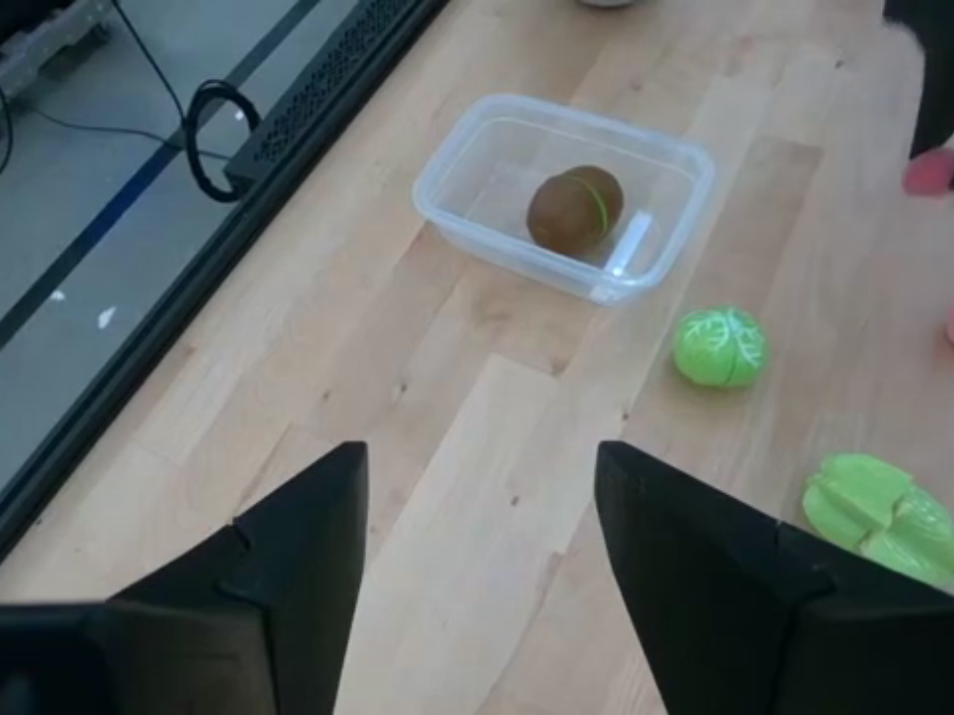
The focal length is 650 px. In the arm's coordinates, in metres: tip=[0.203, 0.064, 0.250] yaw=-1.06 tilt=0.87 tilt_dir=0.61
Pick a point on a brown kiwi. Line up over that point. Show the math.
Brown kiwi: pixel (575, 207)
Spot straight below the gripper: (504, 645)
Error right in the image: about 0.059 m
Error up in the image: about 0.248 m
Image right, in the arm's axes = (cos(yaw), sin(yaw)) = (cos(-1.06), sin(-1.06)) = (0.489, -0.872)
Image up, in the arm's axes = (-sin(yaw), cos(yaw)) = (0.872, 0.489)
Move = error right * image right + error up * image up = 0.059 * (0.489, -0.872) + 0.248 * (0.872, 0.489) = (0.245, 0.070) m
Goal = tip + move = (0.203, 0.064) + (0.245, 0.070) = (0.448, 0.134) m
Distance to move = sqrt(0.245^2 + 0.070^2) = 0.255 m
Lined up already (within 0.02 m)? 0.255 >= 0.02, so no
